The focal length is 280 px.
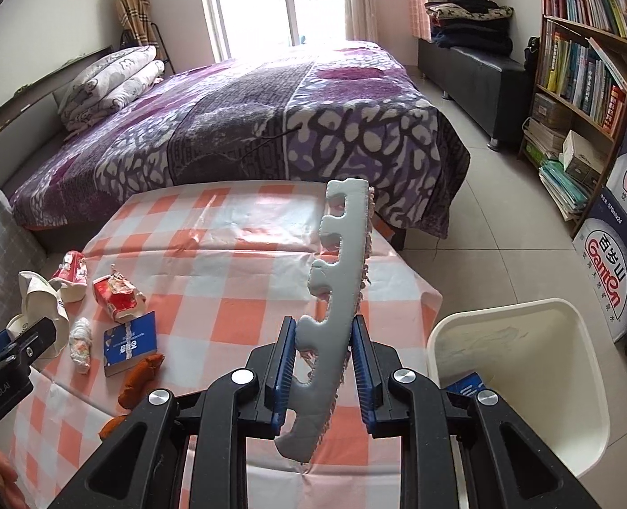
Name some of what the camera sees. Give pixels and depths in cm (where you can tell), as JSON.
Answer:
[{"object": "grey notched foam strip", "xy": [343, 252]}, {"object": "crushed red carton", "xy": [117, 299], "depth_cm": 29.0}, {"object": "white bin", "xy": [518, 323], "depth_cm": 26.3}, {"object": "blue booklet", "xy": [131, 346], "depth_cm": 26.0}]

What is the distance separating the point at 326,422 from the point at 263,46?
277.6 cm

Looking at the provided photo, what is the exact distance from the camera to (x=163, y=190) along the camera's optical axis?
0.516m

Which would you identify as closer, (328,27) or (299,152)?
(299,152)

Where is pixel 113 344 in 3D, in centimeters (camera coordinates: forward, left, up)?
(26.2, 25.0, -11.0)

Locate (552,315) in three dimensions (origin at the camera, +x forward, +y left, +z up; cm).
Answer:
(24.4, -30.2, -7.7)

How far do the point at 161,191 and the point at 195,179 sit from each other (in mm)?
83

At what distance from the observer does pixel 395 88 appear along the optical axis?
1.626 feet

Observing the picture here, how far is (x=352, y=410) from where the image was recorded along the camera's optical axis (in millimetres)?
214

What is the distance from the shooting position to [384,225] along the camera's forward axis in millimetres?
508

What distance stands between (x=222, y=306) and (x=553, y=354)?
1.454 ft

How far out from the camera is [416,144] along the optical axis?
16.36 inches

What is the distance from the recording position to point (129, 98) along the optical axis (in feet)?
3.912

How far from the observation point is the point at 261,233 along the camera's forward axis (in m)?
0.371

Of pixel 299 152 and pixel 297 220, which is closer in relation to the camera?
pixel 297 220

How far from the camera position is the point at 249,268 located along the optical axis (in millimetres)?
332

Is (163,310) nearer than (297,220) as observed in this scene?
Yes

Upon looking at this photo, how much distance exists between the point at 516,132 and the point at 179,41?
2770 millimetres
